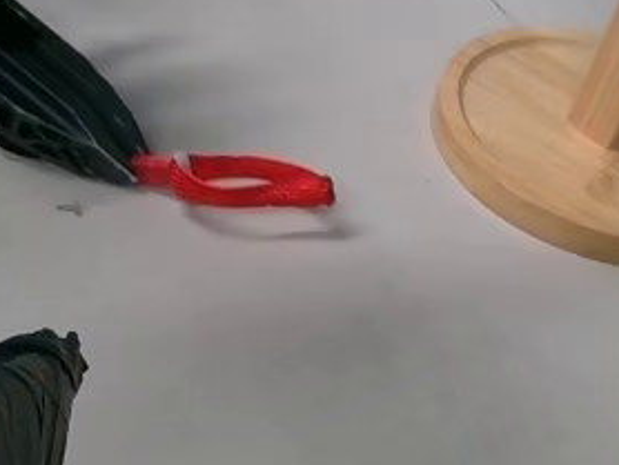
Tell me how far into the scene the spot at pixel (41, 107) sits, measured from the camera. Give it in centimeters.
26.4 centimeters

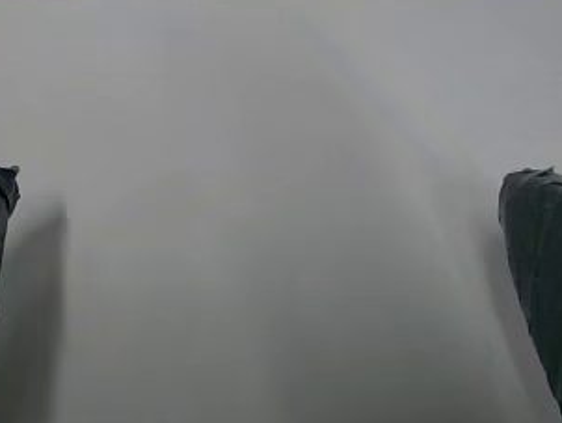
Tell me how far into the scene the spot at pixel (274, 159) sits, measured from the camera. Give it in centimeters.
13.9 centimeters

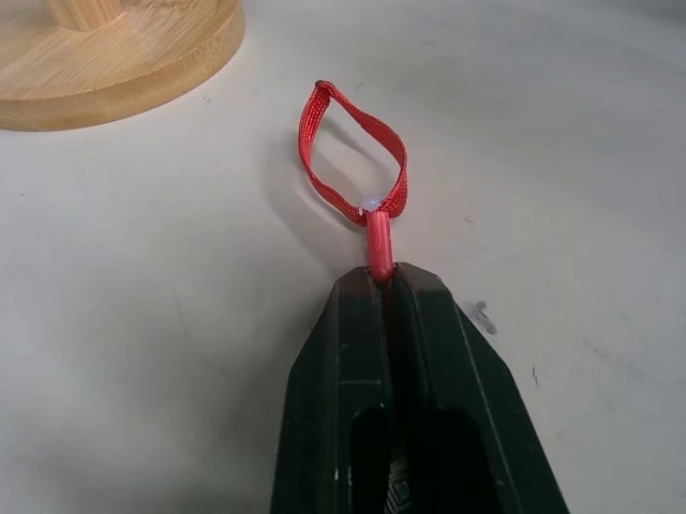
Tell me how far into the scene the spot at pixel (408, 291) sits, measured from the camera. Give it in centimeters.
8.1 centimeters

